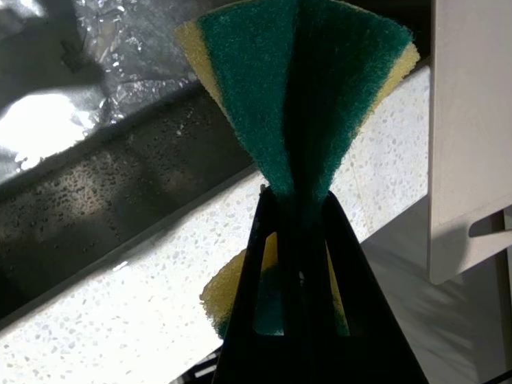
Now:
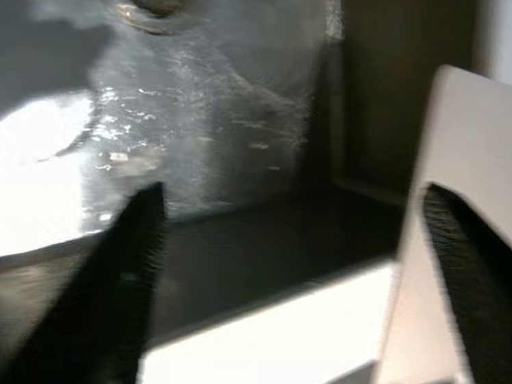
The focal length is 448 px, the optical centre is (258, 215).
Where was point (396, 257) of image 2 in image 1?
[432, 64]
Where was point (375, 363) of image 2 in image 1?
[432, 201]
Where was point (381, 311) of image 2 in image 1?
[426, 137]
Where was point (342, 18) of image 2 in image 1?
out of view
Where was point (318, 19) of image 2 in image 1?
out of view
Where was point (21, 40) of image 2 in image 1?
out of view
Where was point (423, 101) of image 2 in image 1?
out of view
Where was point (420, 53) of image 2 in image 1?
out of view
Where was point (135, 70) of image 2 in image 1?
out of view
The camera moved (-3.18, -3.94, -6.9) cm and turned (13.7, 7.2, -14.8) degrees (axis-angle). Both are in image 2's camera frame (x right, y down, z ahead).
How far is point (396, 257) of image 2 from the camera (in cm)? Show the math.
Same point in image 1: (432, 64)
Lens distortion: small
Corrected for the turn = (432, 64) rotated by (-13.7, -7.2, 14.8) degrees = (382, 217)
Parallax in y = 217 − 257 = -40 px
Pixels from centre = 217 − 215 = 2 px
Depth = (focal length × move down − pixels from centre × move ahead) ÷ parallax = (448 × (-3.94) − 2 × (-6.9)) ÷ (-40) = (-1765.12 − (-13.8)) ÷ (-40) = -1751.32 ÷ (-40) = 43.8 cm
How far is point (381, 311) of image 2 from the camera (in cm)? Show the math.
Same point in image 1: (426, 137)
Lens distortion: small
Corrected for the turn = (426, 137) rotated by (-13.7, -7.2, 14.8) degrees = (365, 281)
Parallax in y = 281 − 311 = -30 px
Pixels from centre = 281 − 215 = 66 px
Depth = (focal length × move down − pixels from centre × move ahead) ÷ parallax = (448 × (-3.94) − 66 × (-6.9)) ÷ (-30) = (-1765.12 − (-455.4)) ÷ (-30) = -1309.72 ÷ (-30) = 43.7 cm
